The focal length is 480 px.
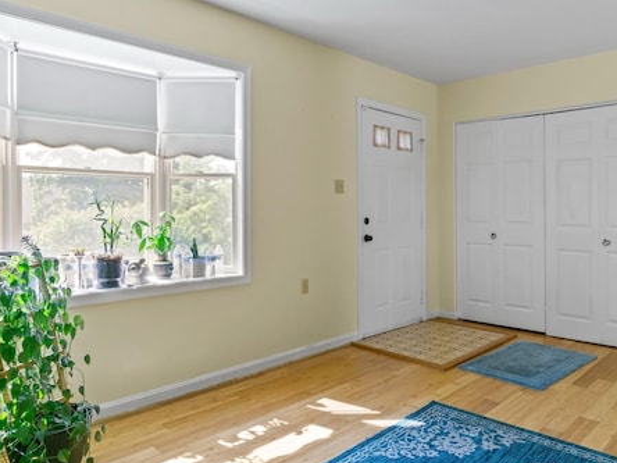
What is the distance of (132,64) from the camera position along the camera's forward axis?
315 cm

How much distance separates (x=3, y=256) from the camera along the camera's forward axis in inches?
103

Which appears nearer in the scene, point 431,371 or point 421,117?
point 431,371

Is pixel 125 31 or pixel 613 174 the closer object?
pixel 125 31

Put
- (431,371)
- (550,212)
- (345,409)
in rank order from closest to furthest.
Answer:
1. (345,409)
2. (431,371)
3. (550,212)

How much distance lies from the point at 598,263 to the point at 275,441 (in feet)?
10.5

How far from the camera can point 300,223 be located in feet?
12.8

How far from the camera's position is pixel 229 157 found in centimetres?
351

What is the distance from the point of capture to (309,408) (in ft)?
9.64

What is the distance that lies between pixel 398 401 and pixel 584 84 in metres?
3.21

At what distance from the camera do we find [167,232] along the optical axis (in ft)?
10.6

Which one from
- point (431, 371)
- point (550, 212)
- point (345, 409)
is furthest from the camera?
point (550, 212)

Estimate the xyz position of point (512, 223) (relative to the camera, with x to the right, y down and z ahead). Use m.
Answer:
(2.04, -0.08, 4.61)

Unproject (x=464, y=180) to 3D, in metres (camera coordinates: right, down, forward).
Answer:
(1.68, -0.55, 4.97)

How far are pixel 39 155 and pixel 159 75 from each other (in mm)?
911

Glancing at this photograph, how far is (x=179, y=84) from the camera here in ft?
11.0

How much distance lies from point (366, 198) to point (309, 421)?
7.35 feet

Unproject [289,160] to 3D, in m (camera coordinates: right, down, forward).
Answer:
(-0.14, -0.56, 3.78)

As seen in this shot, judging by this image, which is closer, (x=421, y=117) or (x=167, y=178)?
(x=167, y=178)

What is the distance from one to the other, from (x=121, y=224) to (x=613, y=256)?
391 centimetres

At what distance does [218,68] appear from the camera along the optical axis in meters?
3.36

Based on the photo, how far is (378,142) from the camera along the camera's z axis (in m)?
4.52

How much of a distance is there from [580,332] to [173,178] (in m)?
3.71
